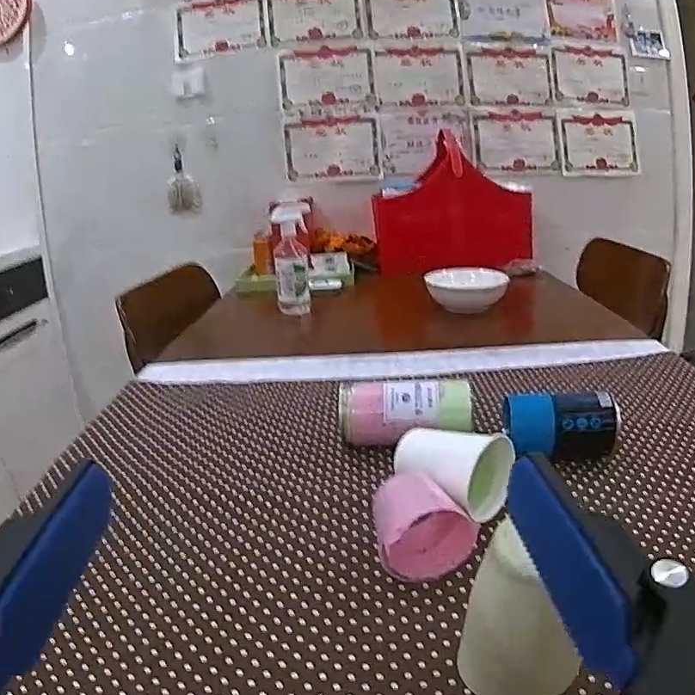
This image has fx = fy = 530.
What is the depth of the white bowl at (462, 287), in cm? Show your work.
Actual span: about 14.8 cm
Edges: (428, 290), (505, 290)
Apparent span = 505 - 428 = 77 px
Distance = focal length * actual span / apparent span = 530 * 14.8 / 77 = 101.9 cm
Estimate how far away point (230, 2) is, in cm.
137.3
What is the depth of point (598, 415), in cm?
43.9
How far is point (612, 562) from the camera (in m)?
0.070
